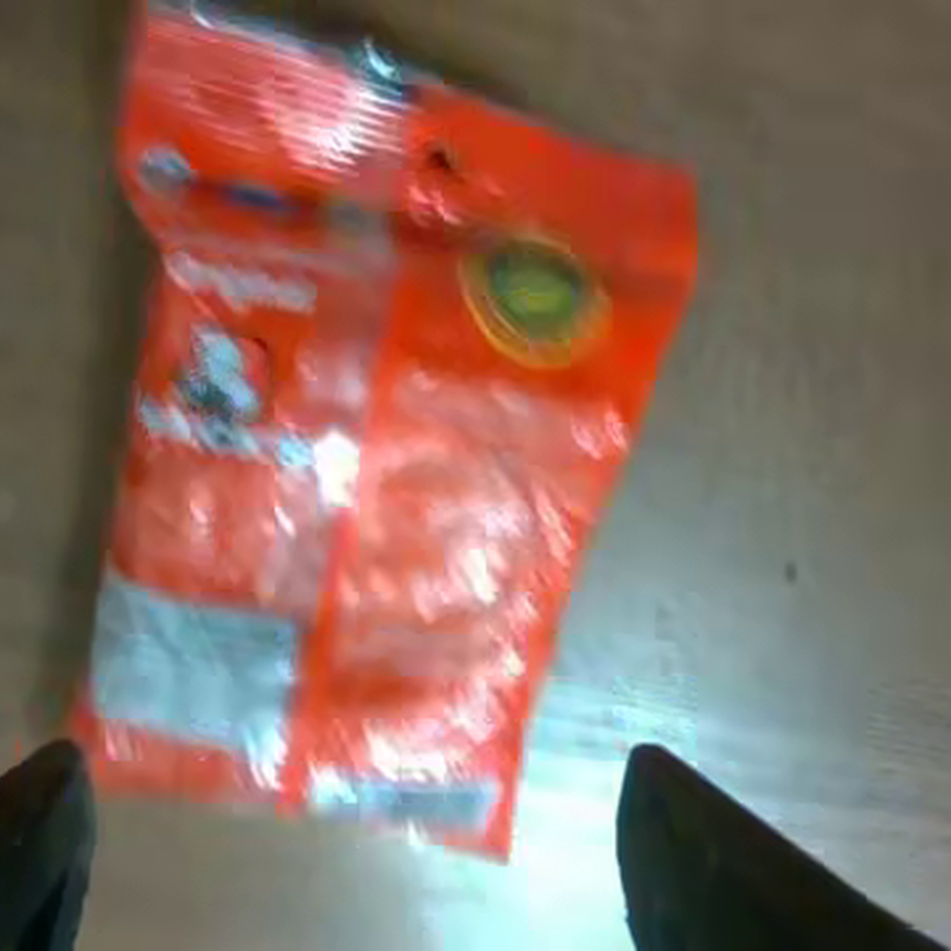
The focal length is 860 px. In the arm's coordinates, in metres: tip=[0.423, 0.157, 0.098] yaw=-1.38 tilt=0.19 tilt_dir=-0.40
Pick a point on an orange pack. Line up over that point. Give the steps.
Orange pack: pixel (426, 260)
Spot straight below the gripper: (311, 548)
Gap right in the picture ≈ 0.022 m
Gap up in the picture ≈ 0.055 m
Picture right, in the arm's axes = (cos(yaw), sin(yaw)) = (cos(-1.38), sin(-1.38)) = (0.190, -0.982)
Picture up, in the arm's axes = (-sin(yaw), cos(yaw)) = (0.982, 0.190)
Move = gap right × picture right + gap up × picture up = 0.022 × (0.190, -0.982) + 0.055 × (0.982, 0.190) = (0.058, -0.011) m
Goal = tip + move = (0.423, 0.157) + (0.058, -0.011) = (0.481, 0.146) m
Distance to move = √(0.058² + (-0.011)²) = 0.059 m
Lined up already (within 0.02 m)? 0.059 ≥ 0.02, so no
